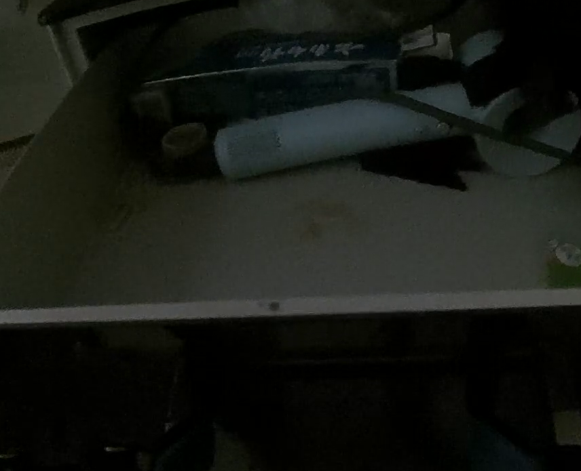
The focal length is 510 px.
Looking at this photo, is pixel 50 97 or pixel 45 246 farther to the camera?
pixel 50 97

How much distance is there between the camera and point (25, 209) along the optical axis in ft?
0.855

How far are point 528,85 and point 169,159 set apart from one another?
0.811 feet

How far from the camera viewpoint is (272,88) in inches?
13.30

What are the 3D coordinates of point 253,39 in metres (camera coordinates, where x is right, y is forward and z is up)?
(-0.030, 0.359, 0.147)

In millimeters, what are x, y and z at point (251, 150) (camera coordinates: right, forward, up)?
(-26, 326, 55)

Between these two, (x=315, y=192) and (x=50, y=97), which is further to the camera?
(x=50, y=97)

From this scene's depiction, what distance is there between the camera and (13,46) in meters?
0.707

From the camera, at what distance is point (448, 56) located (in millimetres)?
314

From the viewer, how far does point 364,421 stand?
0.369 ft

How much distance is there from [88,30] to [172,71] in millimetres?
72

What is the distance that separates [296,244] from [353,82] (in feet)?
0.384

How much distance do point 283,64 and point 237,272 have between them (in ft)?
0.472

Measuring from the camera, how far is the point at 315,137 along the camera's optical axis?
32.0 cm

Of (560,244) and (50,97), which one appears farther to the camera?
(50,97)

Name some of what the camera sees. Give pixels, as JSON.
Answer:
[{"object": "drawer", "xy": [346, 300]}]

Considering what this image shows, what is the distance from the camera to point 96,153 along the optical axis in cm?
33.1

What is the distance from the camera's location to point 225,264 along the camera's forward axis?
29.5cm
